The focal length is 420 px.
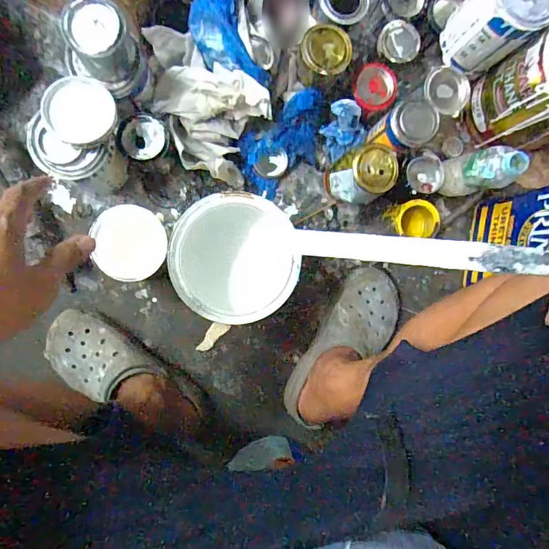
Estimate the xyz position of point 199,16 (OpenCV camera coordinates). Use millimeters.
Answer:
(-105, -359, 591)

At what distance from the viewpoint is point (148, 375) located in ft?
2.114

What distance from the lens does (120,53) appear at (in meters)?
0.539

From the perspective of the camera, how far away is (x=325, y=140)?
73.1 cm

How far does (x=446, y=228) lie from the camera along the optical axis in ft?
2.592

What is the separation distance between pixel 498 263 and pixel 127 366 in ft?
1.796

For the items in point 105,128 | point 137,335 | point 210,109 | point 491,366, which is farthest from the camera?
point 137,335

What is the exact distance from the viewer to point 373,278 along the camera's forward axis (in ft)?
2.325

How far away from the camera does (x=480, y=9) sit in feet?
1.916

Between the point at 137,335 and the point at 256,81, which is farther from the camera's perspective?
the point at 137,335

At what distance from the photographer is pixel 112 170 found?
0.698 meters

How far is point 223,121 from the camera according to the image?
2.200 ft

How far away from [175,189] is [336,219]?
28.3 centimetres

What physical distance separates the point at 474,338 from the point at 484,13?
0.464 m

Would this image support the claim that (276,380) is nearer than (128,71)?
No

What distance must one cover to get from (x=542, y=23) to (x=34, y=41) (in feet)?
2.483

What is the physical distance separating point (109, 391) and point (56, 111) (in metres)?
0.393

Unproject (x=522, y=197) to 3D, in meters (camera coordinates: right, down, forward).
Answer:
(0.373, -0.116, 0.638)

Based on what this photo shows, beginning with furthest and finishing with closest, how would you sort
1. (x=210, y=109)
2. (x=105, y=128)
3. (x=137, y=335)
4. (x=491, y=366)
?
(x=137, y=335)
(x=210, y=109)
(x=105, y=128)
(x=491, y=366)

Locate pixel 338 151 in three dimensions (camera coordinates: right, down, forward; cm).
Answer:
(11.1, -21.2, 73.3)

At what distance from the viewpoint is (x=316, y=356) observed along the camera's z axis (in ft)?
2.231

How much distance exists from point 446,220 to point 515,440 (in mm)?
513
